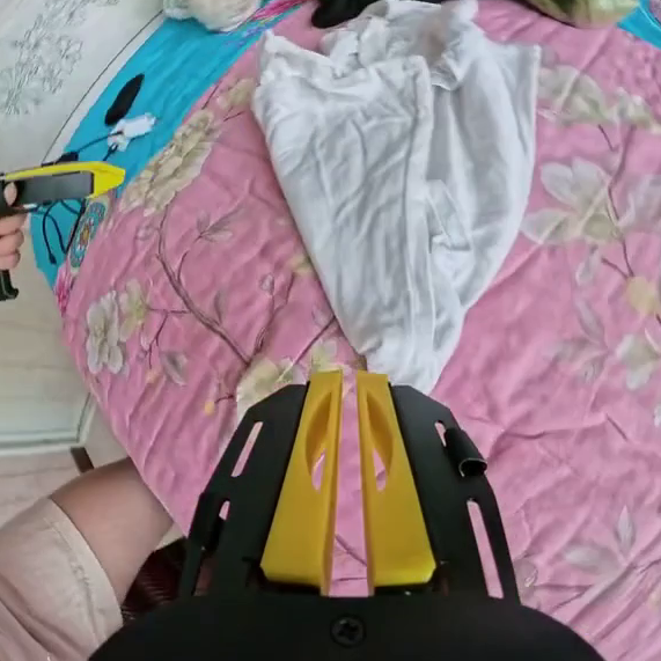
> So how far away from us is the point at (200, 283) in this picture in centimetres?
34.1 cm
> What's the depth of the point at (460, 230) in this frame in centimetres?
25.7 cm
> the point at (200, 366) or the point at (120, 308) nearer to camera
the point at (200, 366)
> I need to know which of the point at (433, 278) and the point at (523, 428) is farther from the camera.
the point at (433, 278)
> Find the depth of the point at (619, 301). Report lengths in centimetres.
20.3 cm
